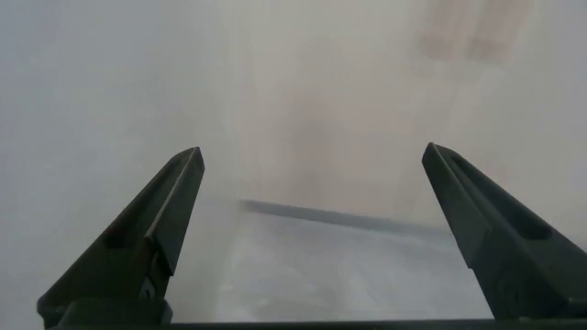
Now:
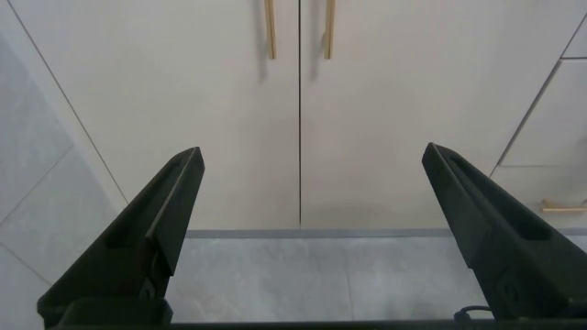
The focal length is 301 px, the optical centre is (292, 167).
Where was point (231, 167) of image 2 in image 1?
[359, 154]
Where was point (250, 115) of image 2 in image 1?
[395, 110]
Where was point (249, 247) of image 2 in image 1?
[343, 233]
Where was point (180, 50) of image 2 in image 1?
[357, 49]
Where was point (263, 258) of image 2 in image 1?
[356, 245]
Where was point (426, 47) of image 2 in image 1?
[577, 66]
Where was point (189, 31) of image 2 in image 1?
[372, 34]
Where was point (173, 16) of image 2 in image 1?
[364, 21]
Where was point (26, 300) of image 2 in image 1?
[196, 235]
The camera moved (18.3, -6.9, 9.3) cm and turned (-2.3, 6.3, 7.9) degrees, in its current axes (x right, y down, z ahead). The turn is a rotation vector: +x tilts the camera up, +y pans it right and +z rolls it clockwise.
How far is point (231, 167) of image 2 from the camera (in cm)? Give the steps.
In image 1: (359, 154)
Lens distortion: small
Without the rotation = (359, 154) rotated by (2.3, -6.3, -7.9) degrees = (322, 136)
Shift in x = 322 − 231 = 91 px
Pixels from centre = 322 − 292 = 30 px
Depth = (focal length × move right − pixels from centre × move ahead) / shift = (301 × 18.3 − 30 × 9.3) / 91 = (5508.3 − 279) / 91 = 5229.3 / 91 = 57.5 cm
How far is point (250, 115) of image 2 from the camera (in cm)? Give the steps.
In image 1: (395, 110)
Lens distortion: small
Without the rotation = (395, 110) rotated by (2.3, -6.3, -7.9) degrees = (351, 88)
Shift in x = 351 − 250 = 101 px
Pixels from centre = 351 − 292 = 59 px
Depth = (focal length × move right − pixels from centre × move ahead) / shift = (301 × 18.3 − 59 × 9.3) / 101 = (5508.3 − 548.7) / 101 = 4959.6 / 101 = 49.1 cm
